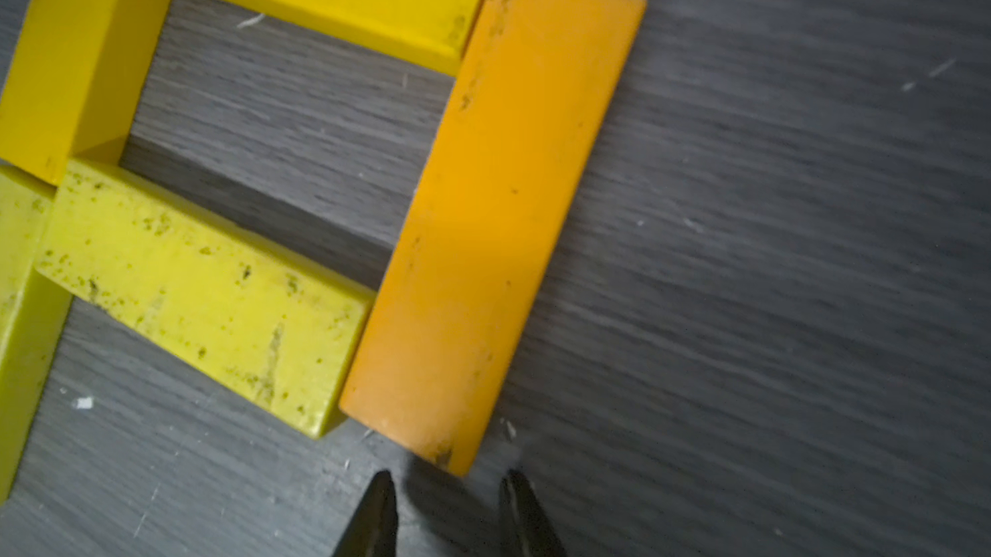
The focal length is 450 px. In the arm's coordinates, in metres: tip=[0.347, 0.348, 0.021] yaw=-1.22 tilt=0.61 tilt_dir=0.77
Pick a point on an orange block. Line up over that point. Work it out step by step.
Orange block: at (553, 35)
Spot straight below the gripper: (468, 482)
Error right in the picture ~ 0.020 m
Error up in the picture ~ 0.084 m
Picture right, in the arm's axes = (cos(yaw), sin(yaw)) = (cos(-1.22), sin(-1.22)) = (0.344, -0.939)
Picture up, in the arm's axes = (-sin(yaw), cos(yaw)) = (0.939, 0.344)
Move = error right * picture right + error up * picture up = 0.020 * (0.344, -0.939) + 0.084 * (0.939, 0.344) = (0.086, 0.010) m
Goal = tip + move = (0.347, 0.348) + (0.086, 0.010) = (0.433, 0.358) m
Distance to move = sqrt(0.086**2 + 0.010**2) = 0.087 m
Lined up to begin with (within 0.02 m)? 0.087 >= 0.02, so no
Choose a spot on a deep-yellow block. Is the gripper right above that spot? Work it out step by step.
Deep-yellow block: at (249, 311)
Spot straight below the gripper: (468, 482)
Error right in the picture ~ -0.046 m
Error up in the picture ~ 0.035 m
Picture right, in the arm's axes = (cos(yaw), sin(yaw)) = (cos(-1.22), sin(-1.22)) = (0.344, -0.939)
Picture up, in the arm's axes = (-sin(yaw), cos(yaw)) = (0.939, 0.344)
Move = error right * picture right + error up * picture up = -0.046 * (0.344, -0.939) + 0.035 * (0.939, 0.344) = (0.017, 0.055) m
Goal = tip + move = (0.347, 0.348) + (0.017, 0.055) = (0.364, 0.403) m
Distance to move = sqrt(0.017**2 + 0.055**2) = 0.058 m
Lined up (within 0.02 m)? 0.058 >= 0.02, so no
